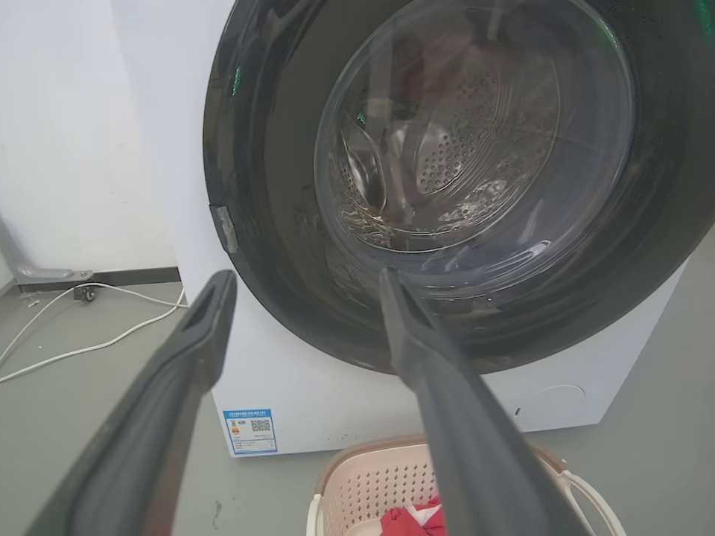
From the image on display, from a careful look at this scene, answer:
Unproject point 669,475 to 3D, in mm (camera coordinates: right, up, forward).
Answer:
(484, -322, 598)

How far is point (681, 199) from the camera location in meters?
0.369

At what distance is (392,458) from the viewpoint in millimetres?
484

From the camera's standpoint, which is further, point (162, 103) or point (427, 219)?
point (427, 219)

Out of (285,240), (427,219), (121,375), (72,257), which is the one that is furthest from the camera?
(72,257)

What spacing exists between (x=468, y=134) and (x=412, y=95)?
0.272ft

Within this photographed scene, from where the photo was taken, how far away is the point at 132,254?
1.008 metres

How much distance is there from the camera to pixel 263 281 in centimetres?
36.0

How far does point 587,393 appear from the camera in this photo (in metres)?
0.599

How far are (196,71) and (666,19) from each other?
37.5 cm

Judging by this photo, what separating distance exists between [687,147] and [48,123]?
1.145 metres

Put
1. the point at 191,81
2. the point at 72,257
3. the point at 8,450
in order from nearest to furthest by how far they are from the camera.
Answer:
the point at 191,81
the point at 8,450
the point at 72,257

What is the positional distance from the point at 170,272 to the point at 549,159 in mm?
1015

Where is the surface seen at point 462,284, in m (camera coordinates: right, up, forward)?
(0.121, -0.019, 0.444)

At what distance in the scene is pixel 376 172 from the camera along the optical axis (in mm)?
404

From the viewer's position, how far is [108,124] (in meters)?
0.796

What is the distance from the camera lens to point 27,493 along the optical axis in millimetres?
541

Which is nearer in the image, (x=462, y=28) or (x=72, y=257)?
(x=462, y=28)

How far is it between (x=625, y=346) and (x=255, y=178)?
1.831 feet

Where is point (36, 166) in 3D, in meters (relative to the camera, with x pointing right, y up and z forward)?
(-0.814, 0.259, 0.818)

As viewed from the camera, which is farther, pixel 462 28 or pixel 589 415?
pixel 589 415

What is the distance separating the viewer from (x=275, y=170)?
1.035 ft

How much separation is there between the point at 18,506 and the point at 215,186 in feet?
2.199
